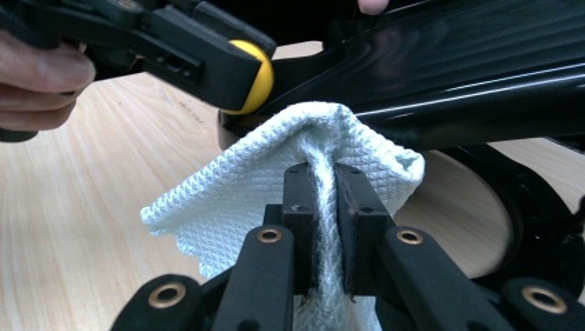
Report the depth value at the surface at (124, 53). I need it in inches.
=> 4 in
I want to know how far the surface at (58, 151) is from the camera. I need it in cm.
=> 28 cm
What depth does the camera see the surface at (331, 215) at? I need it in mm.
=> 87 mm
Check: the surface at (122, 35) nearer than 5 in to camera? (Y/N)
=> Y
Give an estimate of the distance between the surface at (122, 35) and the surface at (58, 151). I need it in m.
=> 0.25 m
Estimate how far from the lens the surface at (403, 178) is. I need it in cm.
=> 10 cm
